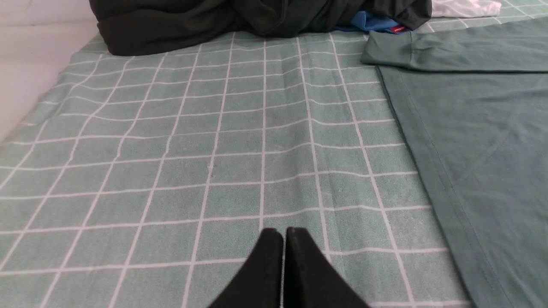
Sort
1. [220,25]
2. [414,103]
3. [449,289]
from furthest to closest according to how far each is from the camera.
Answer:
[220,25] > [414,103] > [449,289]

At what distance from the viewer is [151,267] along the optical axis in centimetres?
27.0

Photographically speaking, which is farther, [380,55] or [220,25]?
[220,25]

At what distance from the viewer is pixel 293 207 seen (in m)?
0.301

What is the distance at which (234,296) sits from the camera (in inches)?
3.06

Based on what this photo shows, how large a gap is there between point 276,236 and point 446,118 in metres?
0.320

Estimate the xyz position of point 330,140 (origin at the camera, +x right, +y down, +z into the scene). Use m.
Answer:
(0.051, -0.017, 0.363)

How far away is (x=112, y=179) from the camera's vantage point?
347mm

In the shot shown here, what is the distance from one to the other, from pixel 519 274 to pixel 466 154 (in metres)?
0.119

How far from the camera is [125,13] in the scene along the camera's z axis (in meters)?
0.544

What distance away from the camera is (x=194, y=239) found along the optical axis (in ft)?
0.937

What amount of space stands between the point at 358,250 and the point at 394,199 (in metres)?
0.058

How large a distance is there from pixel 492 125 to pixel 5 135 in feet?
1.706

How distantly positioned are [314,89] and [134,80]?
23.3cm

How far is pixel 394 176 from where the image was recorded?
12.59 inches

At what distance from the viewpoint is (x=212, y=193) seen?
322 millimetres

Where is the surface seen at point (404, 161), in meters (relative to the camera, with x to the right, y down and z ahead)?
(0.111, 0.002, 0.333)

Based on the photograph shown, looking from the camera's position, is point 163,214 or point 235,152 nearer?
point 163,214

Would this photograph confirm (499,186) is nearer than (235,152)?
Yes

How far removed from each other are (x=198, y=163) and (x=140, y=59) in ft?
0.887

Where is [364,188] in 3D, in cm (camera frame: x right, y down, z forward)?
(7.1, 2.4, 31.0)

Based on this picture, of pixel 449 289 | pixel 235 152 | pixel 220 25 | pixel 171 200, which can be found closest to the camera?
pixel 449 289

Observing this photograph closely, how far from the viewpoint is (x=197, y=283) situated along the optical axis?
0.839 ft
